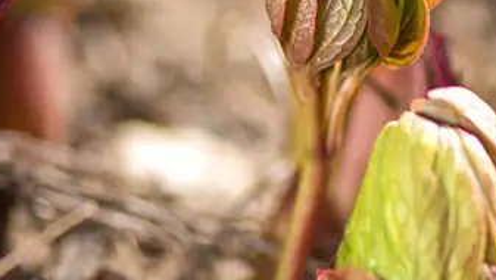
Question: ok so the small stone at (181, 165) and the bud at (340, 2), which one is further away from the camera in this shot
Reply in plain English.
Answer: Between the small stone at (181, 165) and the bud at (340, 2), the object deeper in the scene is the small stone.

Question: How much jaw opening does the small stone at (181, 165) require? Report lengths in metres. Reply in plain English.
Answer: The span of the small stone at (181, 165) from edge to edge is 0.012 metres.

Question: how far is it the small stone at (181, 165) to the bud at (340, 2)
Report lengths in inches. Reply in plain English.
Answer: Between the small stone at (181, 165) and the bud at (340, 2), the distance is 5.3 inches.

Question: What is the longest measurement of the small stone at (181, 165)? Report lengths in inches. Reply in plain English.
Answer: Taking its longest dimension, the small stone at (181, 165) measures about 1.0 inches.

